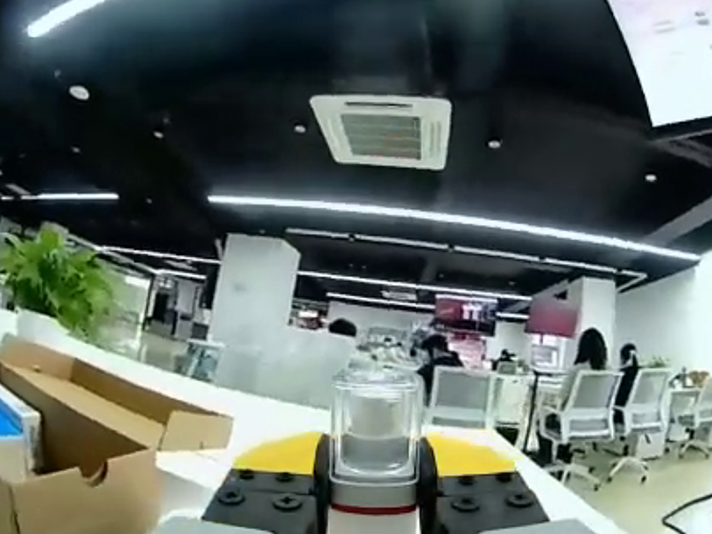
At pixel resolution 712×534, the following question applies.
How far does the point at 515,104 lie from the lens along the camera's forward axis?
7.324 ft

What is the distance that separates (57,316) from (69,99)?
10.650 feet

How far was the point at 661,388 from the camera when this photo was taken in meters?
2.222

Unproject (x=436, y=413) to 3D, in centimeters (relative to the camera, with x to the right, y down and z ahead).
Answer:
(56.5, 103.4, 244.6)

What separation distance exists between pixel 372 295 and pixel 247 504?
4666 mm

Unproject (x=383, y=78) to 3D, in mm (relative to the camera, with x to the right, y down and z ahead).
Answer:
(179, -1259, 2255)

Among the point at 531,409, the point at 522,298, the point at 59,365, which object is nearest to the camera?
the point at 59,365

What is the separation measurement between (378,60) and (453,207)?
1.947 metres

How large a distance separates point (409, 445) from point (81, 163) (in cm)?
500.2

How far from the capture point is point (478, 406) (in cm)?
241.6

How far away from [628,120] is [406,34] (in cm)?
172.9

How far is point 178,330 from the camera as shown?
4.930m

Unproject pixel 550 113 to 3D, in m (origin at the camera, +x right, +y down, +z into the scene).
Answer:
(1.375, -1.090, 2.216)

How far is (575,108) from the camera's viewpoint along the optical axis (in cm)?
210.5

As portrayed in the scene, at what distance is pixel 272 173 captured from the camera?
140.09 inches

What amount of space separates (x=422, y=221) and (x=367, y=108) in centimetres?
195.7

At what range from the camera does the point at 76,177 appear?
3.902 metres

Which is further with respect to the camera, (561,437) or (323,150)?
(323,150)

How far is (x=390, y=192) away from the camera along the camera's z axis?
363.9 centimetres

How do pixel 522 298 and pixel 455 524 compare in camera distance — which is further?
pixel 522 298

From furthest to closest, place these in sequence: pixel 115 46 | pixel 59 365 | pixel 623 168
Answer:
pixel 623 168
pixel 115 46
pixel 59 365

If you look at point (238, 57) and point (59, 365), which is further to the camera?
point (238, 57)

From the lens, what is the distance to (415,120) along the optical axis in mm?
2382
